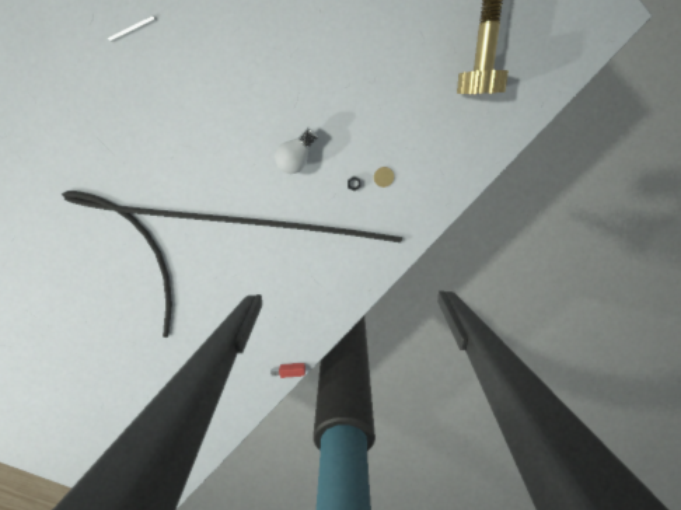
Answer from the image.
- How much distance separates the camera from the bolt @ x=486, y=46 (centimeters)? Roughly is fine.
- about 25 cm
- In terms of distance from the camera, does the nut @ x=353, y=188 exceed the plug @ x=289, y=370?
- no
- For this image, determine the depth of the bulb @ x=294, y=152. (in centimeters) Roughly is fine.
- about 29 cm
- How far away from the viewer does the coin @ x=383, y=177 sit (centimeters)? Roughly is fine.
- about 32 cm
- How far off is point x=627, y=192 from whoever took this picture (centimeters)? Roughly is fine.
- about 109 cm
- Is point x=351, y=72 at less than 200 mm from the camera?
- no
